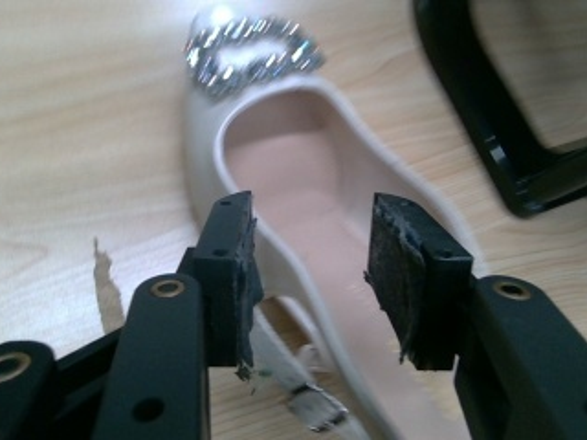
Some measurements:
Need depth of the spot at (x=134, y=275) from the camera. 168 millimetres
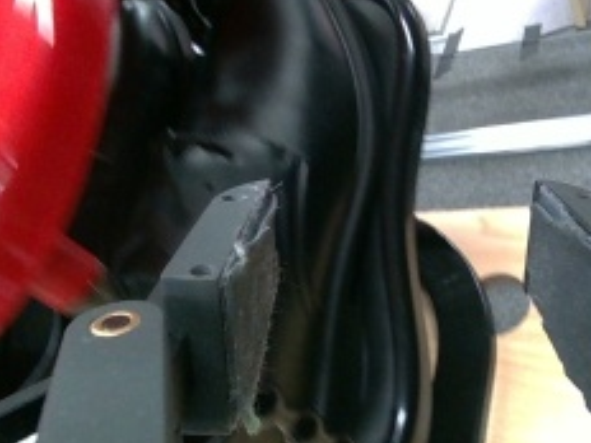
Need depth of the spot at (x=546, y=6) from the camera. 1484 millimetres
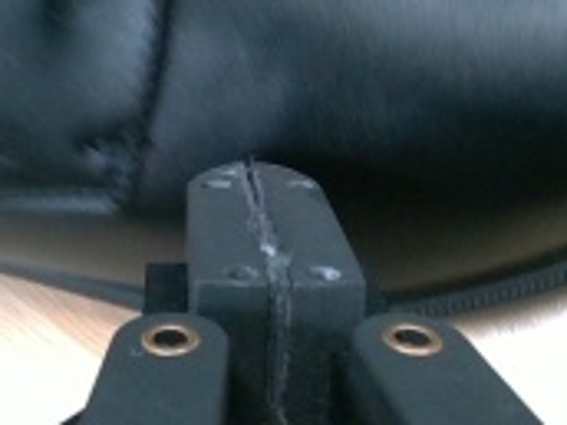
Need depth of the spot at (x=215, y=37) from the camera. 119 millimetres
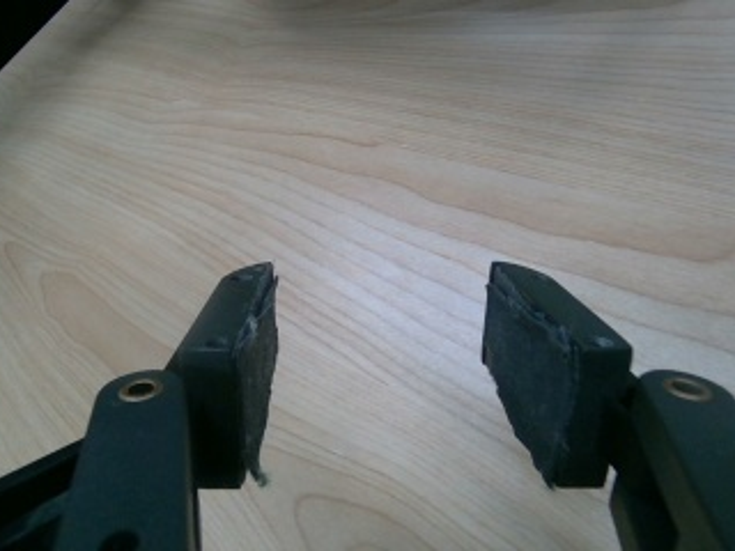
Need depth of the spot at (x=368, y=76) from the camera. 239 millimetres
